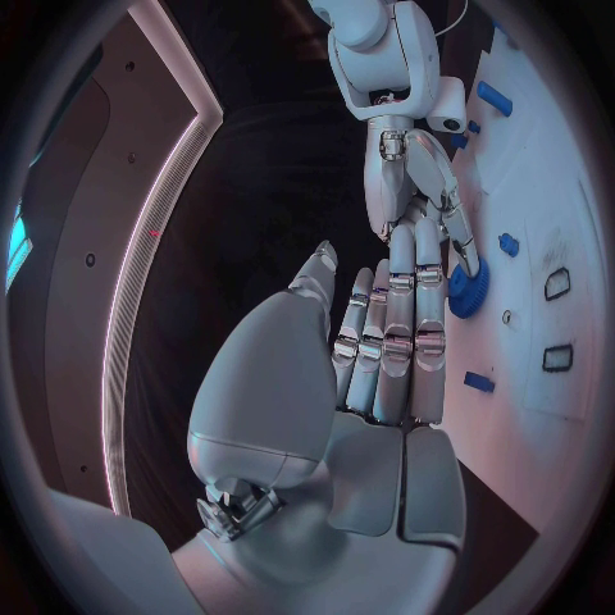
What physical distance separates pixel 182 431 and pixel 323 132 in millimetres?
1321

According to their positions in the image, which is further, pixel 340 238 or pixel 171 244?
pixel 171 244

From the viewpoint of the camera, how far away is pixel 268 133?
747mm

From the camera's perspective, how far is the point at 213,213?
0.748 m

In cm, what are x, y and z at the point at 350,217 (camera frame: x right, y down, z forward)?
(13.7, -25.6, 57.7)

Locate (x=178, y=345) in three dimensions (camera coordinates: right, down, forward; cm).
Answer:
(-63.2, 14.2, 68.6)

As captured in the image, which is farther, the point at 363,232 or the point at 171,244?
the point at 171,244

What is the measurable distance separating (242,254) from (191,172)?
83.0 cm

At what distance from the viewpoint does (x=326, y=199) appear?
2.001ft

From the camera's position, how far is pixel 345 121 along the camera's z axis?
0.649m

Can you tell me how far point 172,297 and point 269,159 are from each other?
742 mm

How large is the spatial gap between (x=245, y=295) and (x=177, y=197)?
884 mm

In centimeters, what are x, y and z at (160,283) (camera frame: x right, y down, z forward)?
(-86.7, -11.3, 78.2)

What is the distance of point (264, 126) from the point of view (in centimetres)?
76.8

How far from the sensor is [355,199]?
58.2 cm

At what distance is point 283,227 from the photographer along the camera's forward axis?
24.98 inches

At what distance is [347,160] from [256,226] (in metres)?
0.433

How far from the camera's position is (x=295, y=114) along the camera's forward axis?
0.725 metres

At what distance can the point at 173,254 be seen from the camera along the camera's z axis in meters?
0.787

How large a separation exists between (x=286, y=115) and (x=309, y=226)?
640 millimetres
